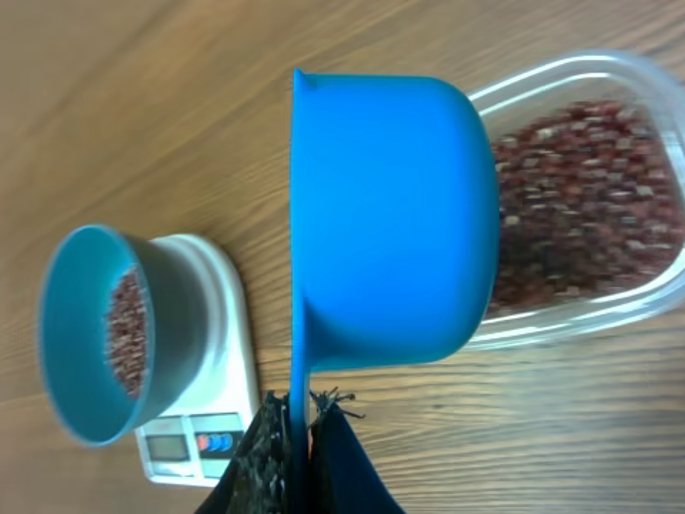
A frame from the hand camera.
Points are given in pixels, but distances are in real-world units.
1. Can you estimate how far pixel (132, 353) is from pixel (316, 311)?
approximately 35.1 cm
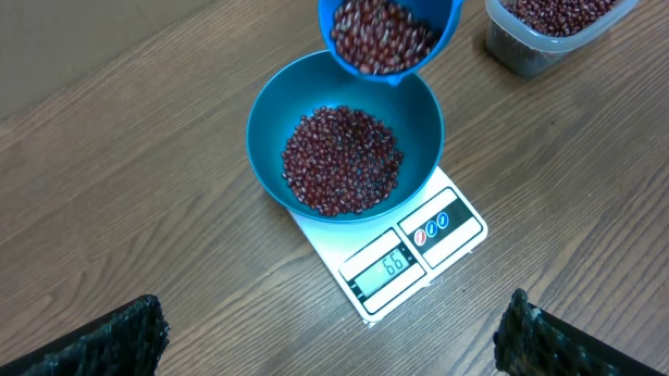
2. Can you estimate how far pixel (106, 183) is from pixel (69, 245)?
approximately 7.8 cm
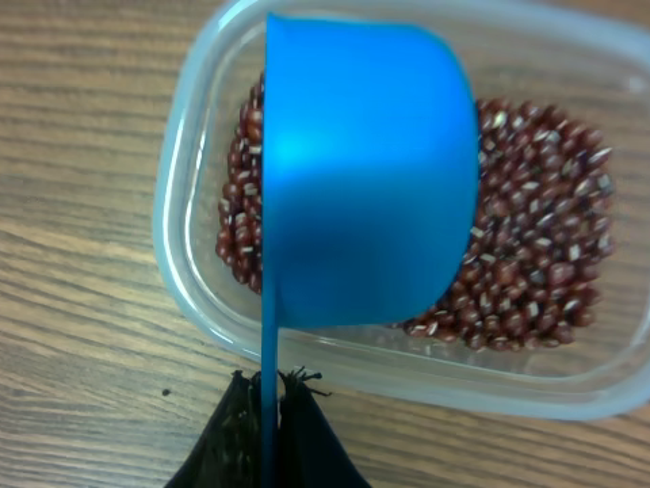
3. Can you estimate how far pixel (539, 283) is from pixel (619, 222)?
approximately 7.7 cm
